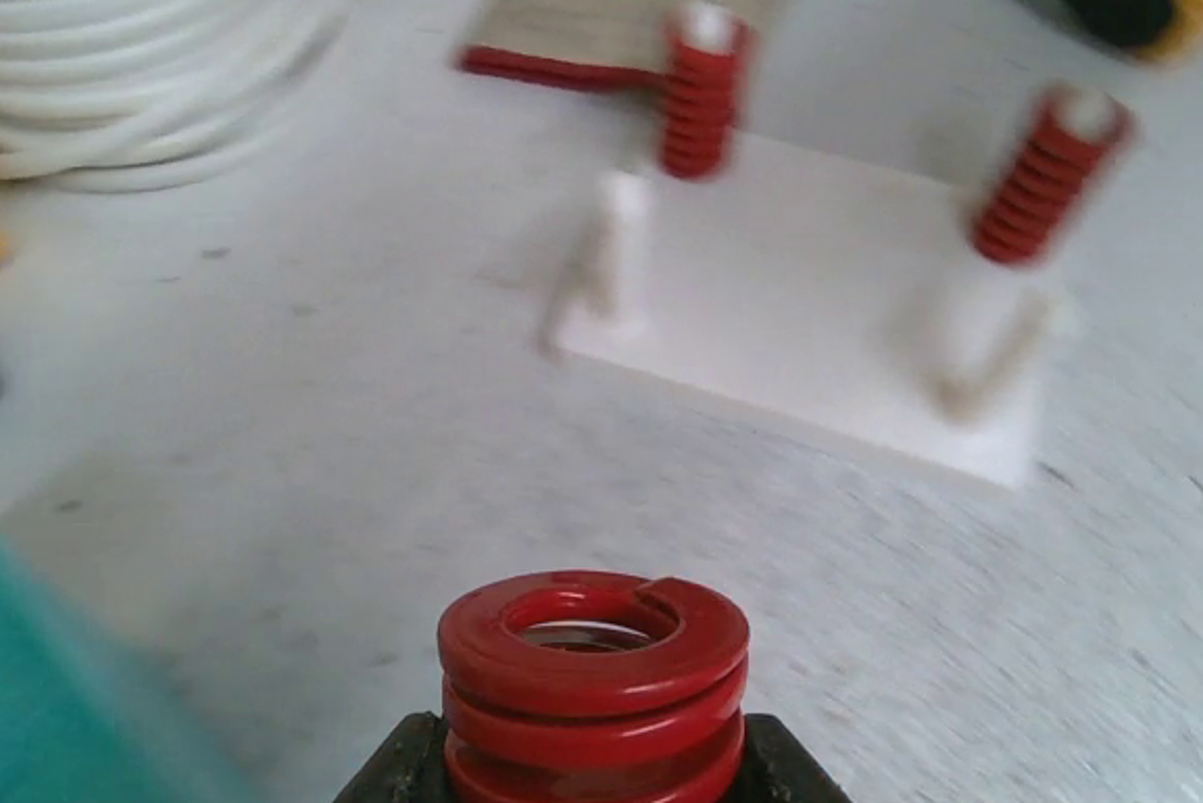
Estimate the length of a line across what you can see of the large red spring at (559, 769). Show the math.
Physical span ≈ 2.9 cm
Edge pixels: (449, 769), (737, 769)
Apparent span = 737 − 449 = 288 px
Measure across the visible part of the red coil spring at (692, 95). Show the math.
Physical span ≈ 2.6 cm
Edge pixels: (664, 91), (736, 103)
Apparent span = √((736 − 664)² + (103 − 91)²) = 73 px
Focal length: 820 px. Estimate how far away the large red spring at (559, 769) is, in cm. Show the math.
Distance = focal length × physical span / apparent span = 820 × 2.9 / 288 = 8.3 cm
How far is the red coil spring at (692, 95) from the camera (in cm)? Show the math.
Distance = focal length × physical span / apparent span = 820 × 2.6 / 73 = 29.2 cm
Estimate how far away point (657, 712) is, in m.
0.078
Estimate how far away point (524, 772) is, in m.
0.079
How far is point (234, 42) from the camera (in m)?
0.308
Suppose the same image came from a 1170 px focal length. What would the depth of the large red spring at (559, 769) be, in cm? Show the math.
Distance = focal length × physical span / apparent span = 1170 × 2.9 / 288 = 11.8 cm
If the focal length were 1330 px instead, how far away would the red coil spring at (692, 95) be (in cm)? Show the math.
Distance = focal length × physical span / apparent span = 1330 × 2.6 / 73 = 47.4 cm
